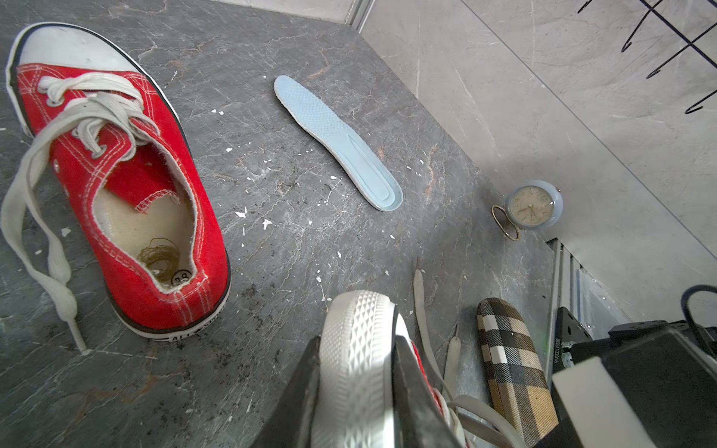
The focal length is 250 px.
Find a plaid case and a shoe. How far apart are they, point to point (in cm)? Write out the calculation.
Plaid case: at (521, 398), depth: about 25.2 cm
Shoe: at (95, 111), depth: about 14.3 cm
Offset in the image plane: about 38.9 cm
Depth offset = 25.2 - 14.3 = 10.9 cm
Straight-line distance = sqrt(offset in the image plane^2 + depth offset^2) = sqrt(38.9^2 + 10.9^2) = 40.4 cm
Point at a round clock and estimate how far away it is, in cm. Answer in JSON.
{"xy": [534, 204], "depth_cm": 45.2}
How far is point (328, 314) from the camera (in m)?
0.091
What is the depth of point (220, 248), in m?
0.168
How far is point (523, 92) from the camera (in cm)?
53.6
